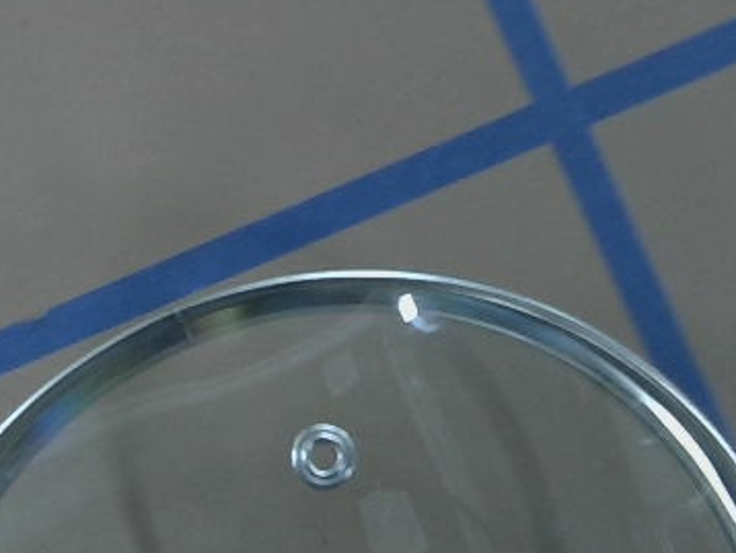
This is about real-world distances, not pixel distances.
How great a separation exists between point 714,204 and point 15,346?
0.176 metres

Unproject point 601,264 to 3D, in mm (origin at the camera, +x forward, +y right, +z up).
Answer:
(239, 57, 3)

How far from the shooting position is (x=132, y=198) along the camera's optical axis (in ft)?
0.763

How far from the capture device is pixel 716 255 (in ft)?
0.788

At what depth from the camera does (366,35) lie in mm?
233

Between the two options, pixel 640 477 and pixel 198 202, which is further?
pixel 198 202

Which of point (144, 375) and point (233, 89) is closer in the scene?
point (144, 375)

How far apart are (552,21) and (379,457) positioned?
0.372 ft

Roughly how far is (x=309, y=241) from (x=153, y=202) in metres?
0.040

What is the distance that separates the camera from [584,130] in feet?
0.778

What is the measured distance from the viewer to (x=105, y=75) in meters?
0.230

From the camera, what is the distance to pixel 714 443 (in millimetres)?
202

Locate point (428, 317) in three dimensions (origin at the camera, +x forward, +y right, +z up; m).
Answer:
(0.212, 0.013, -0.009)

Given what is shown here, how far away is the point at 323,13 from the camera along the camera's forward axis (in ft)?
0.762

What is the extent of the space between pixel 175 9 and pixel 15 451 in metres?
0.110

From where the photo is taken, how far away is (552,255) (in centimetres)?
23.8

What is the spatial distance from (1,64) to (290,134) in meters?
0.074

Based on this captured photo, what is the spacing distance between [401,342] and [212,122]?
0.072 meters

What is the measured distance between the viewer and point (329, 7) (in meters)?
0.232

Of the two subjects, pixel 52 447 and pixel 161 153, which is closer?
pixel 52 447

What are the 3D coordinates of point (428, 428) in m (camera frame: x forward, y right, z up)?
(0.216, 0.013, -0.034)
